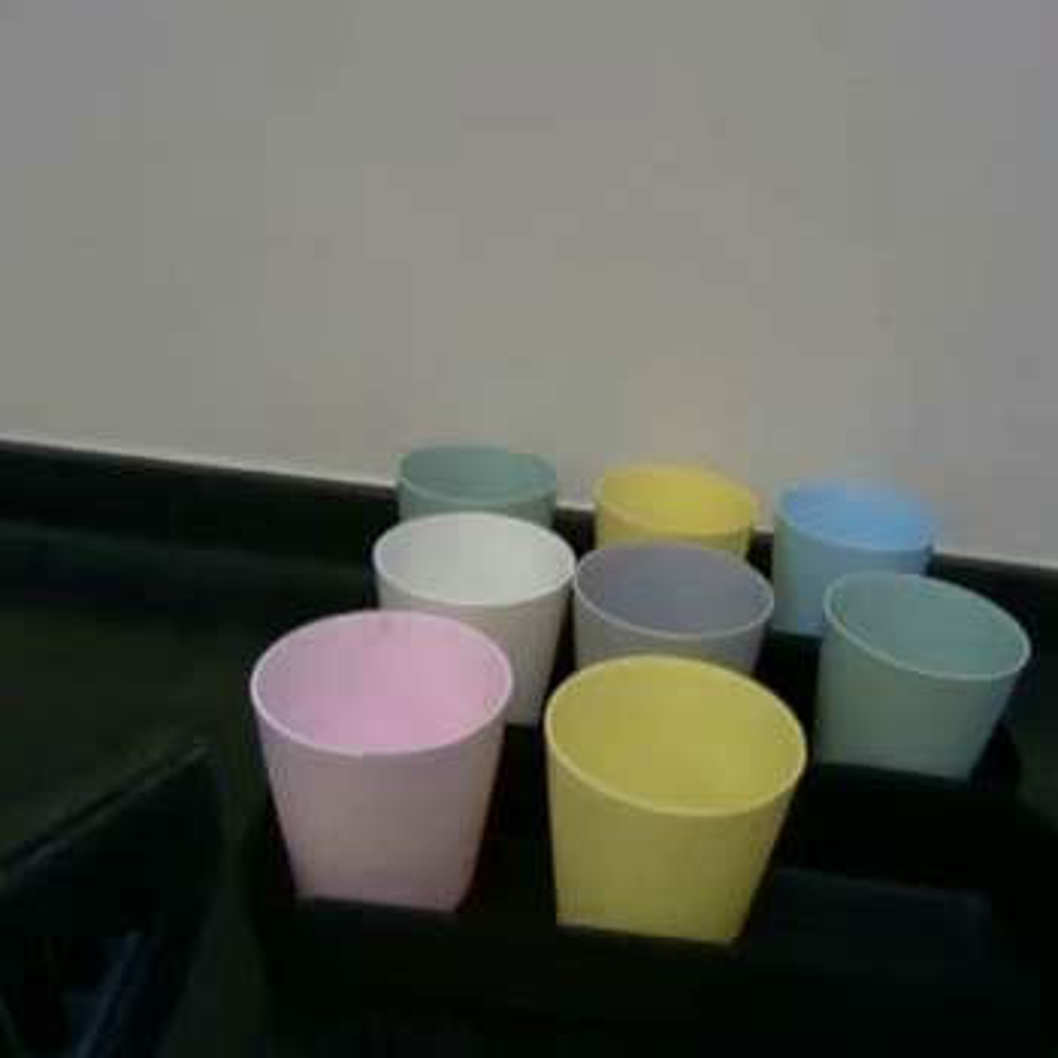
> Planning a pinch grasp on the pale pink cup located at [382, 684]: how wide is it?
About 0.065 metres.
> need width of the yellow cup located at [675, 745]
I'd estimate 0.064 metres.
